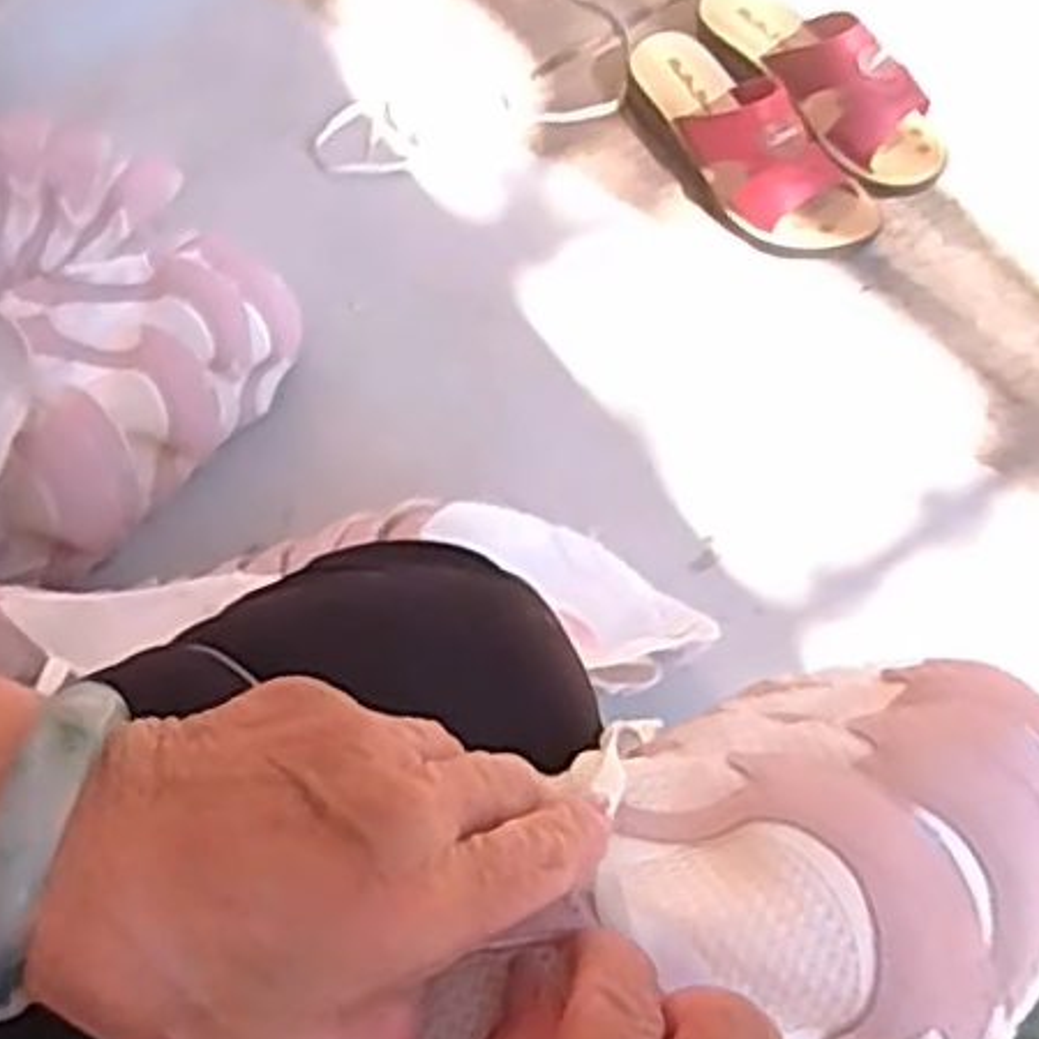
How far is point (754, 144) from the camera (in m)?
0.921
